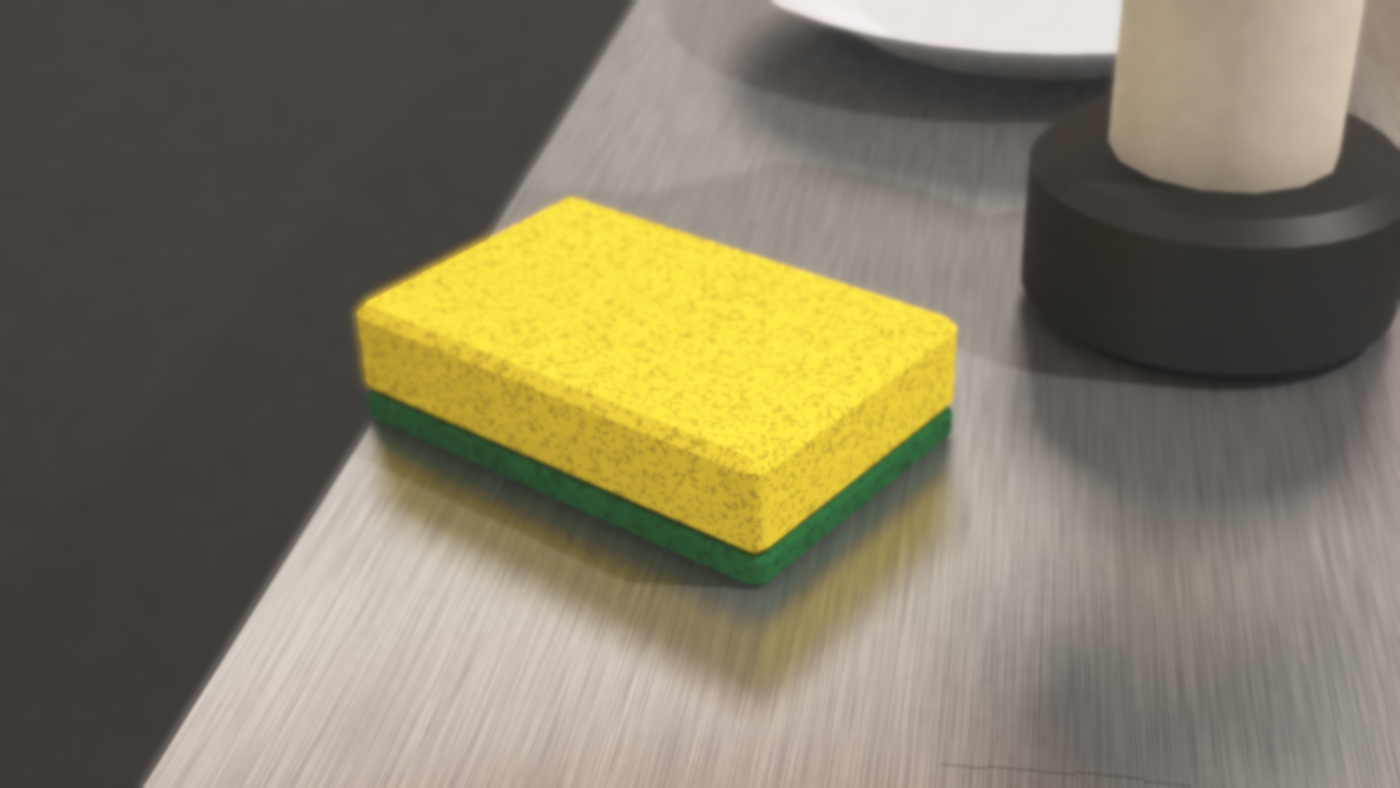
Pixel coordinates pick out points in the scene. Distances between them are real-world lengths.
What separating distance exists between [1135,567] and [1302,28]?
0.350ft

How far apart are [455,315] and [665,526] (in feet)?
0.197

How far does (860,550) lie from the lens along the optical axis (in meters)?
0.309

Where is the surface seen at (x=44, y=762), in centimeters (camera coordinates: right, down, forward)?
(-50.2, 28.2, 138.1)

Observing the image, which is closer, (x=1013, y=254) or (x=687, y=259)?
(x=687, y=259)

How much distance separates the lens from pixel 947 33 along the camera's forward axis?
51.7 centimetres

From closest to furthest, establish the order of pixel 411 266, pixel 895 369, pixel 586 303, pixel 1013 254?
1. pixel 895 369
2. pixel 586 303
3. pixel 1013 254
4. pixel 411 266

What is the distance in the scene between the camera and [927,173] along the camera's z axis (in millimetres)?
443

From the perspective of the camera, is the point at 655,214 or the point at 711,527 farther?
the point at 655,214

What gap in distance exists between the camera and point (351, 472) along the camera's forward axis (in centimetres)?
33.4

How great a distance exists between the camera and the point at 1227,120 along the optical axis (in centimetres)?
34.0

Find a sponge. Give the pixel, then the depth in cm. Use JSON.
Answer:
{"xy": [663, 381], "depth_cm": 31.0}

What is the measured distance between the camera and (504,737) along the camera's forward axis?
0.270m

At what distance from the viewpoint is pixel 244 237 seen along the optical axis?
2.176 meters

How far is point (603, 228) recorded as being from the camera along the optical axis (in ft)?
1.193

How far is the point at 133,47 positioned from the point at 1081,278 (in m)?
2.644

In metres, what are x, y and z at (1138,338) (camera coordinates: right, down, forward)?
(0.085, -0.011, 0.351)

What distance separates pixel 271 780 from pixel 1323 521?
18.1cm
